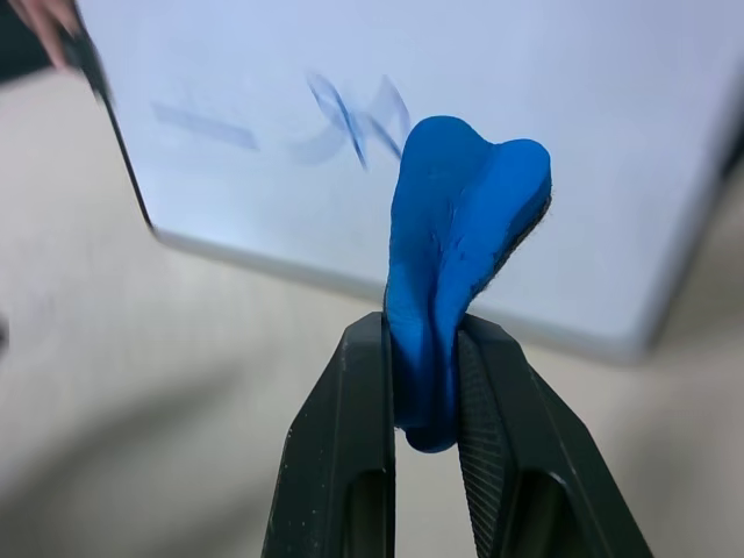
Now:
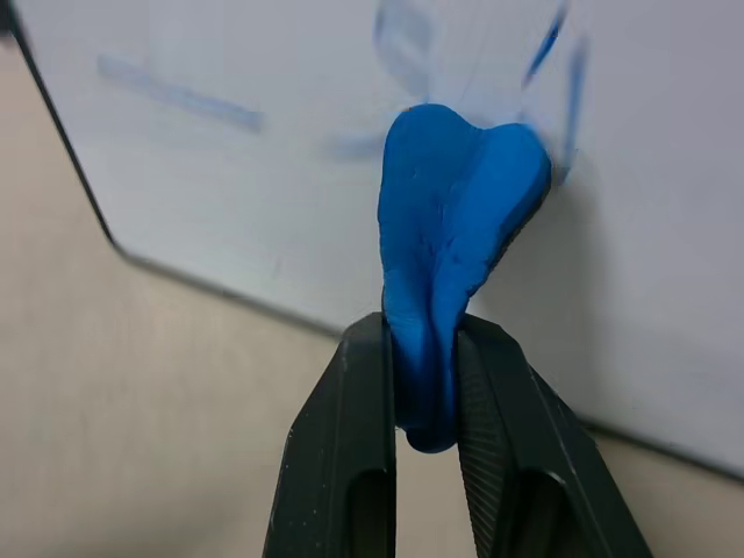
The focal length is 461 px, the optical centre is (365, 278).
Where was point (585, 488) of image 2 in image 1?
on the gripper
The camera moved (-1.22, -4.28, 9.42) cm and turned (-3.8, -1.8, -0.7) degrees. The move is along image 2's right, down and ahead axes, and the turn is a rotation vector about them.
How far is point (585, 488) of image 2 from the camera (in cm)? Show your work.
Same point in image 1: it moves with the camera, so can't triangulate
Depth by eye ≈ 5.7 cm
